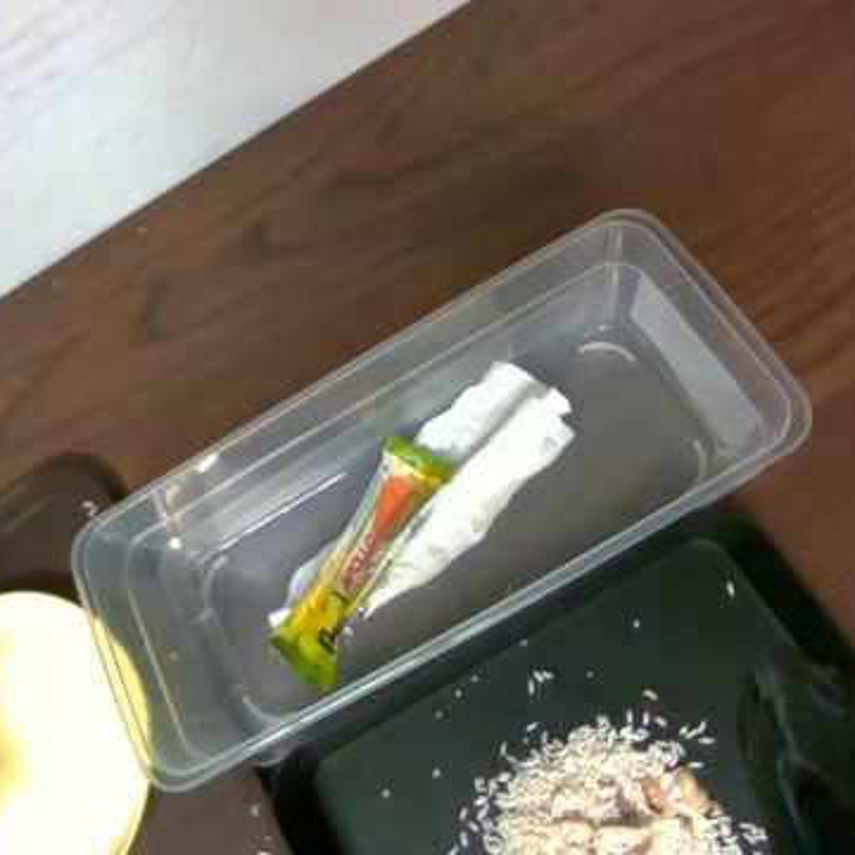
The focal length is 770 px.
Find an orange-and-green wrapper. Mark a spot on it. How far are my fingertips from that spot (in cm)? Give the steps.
Where the fingertips would meet: at (347, 706), depth ≈ 9.5 cm
Orange-and-green wrapper: at (412, 476), depth ≈ 42.3 cm
Ahead = object depth - fingertip depth = 42.3 - 9.5 = 32.8 cm
Right of the fingertips ≈ 3.5 cm
Down from the fingertips ≈ -0.6 cm
Total distance = √(ahead² + right² + down²) = √(32.8² + 3.5² + (-0.6)²) = 33.0 cm
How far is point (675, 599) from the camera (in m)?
0.391
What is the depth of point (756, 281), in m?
0.428
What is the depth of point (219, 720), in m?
0.395
